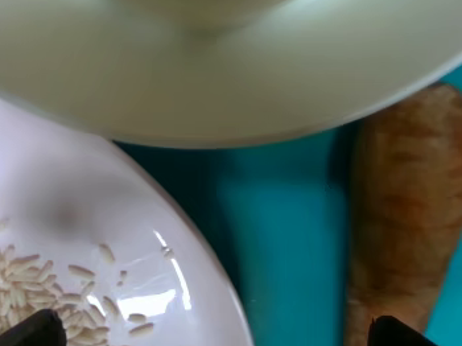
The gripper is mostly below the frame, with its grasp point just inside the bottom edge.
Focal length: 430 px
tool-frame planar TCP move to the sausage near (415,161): right by 4 centimeters, up by 4 centimeters
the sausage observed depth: 9 centimeters
